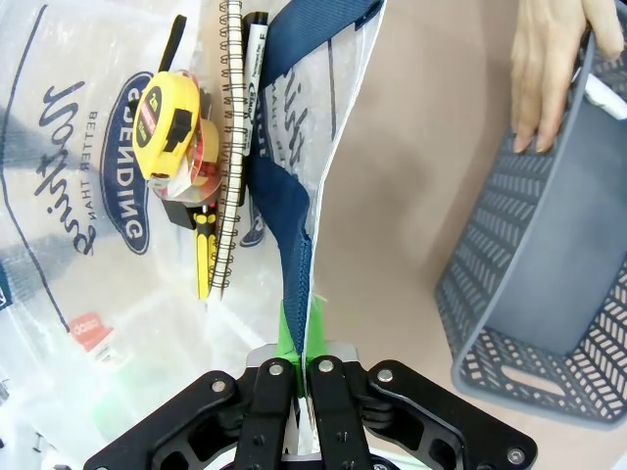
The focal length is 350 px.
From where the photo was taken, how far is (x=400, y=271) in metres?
0.32

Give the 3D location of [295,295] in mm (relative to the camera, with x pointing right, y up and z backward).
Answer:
(-6, -18, -122)

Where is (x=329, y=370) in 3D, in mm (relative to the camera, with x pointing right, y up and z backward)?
(5, -38, -101)

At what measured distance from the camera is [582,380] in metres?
0.22

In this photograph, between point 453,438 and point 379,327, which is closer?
point 453,438

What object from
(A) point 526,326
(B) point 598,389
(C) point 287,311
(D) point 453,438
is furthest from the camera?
(A) point 526,326

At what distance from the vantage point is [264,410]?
0.09m

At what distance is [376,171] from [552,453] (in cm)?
44.0

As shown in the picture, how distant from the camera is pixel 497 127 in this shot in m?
0.28

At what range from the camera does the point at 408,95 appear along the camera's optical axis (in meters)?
0.28

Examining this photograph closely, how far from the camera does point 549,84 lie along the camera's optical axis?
6.40 inches

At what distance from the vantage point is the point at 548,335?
0.27 metres

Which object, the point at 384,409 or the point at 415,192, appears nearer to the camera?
the point at 384,409

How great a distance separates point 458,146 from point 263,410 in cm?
27.7

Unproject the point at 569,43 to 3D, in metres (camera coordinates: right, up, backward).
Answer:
(0.151, 0.117, -0.146)

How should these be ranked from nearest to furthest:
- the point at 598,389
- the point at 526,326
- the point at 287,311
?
the point at 287,311
the point at 598,389
the point at 526,326

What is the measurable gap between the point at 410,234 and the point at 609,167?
20.5 cm

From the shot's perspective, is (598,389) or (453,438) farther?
(598,389)

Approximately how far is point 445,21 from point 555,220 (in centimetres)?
20.3

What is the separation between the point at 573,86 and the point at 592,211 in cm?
15.1

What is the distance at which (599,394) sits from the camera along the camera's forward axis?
0.20m

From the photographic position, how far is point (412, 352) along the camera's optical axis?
33.3cm

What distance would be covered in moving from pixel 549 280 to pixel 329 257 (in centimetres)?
20.3
